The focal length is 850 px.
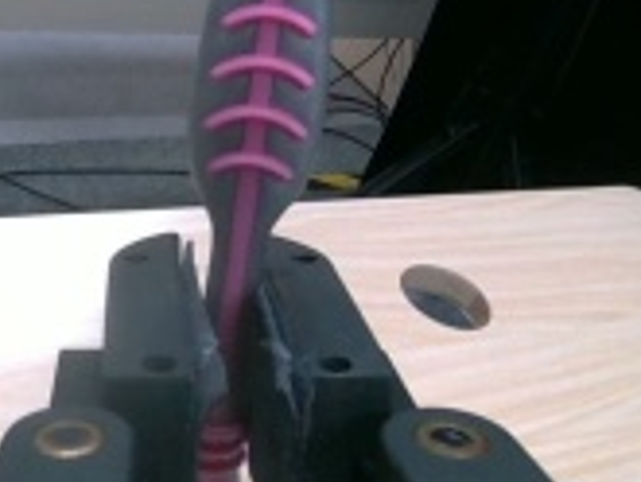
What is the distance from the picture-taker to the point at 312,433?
0.263ft

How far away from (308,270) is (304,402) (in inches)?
1.13

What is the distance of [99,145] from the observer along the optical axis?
169.9cm

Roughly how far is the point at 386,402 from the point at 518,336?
392 millimetres

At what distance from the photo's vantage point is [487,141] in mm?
1547

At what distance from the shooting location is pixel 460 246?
0.513 metres

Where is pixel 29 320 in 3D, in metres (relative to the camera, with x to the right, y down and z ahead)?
(-0.125, 0.035, 0.348)

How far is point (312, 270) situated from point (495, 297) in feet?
1.280

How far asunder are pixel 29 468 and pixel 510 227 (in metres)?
0.504

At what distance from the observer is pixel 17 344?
0.335m

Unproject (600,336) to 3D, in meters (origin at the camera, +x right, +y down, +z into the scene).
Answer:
(0.143, 0.051, 0.487)

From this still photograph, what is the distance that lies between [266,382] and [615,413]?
384 mm

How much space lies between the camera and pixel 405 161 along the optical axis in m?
1.569

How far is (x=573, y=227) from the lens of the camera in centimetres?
57.3

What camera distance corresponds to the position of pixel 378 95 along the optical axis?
2.186 meters

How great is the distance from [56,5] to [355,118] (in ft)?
2.925

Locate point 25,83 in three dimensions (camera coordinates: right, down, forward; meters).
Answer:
(-0.595, -0.321, 1.634)

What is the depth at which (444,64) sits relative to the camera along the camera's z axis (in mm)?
1654
